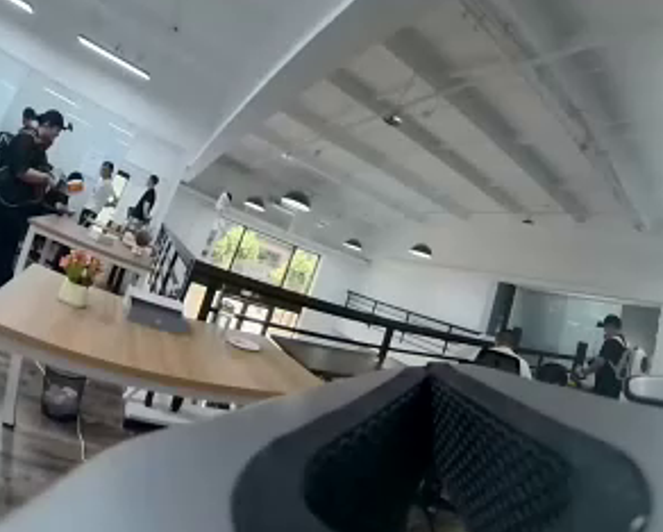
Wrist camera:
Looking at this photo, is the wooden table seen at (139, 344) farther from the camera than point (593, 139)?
No
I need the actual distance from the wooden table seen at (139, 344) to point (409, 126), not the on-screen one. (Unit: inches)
183.8 inches
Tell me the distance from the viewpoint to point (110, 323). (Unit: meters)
1.190 meters
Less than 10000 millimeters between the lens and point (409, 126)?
Yes
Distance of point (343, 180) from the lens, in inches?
295.0 inches
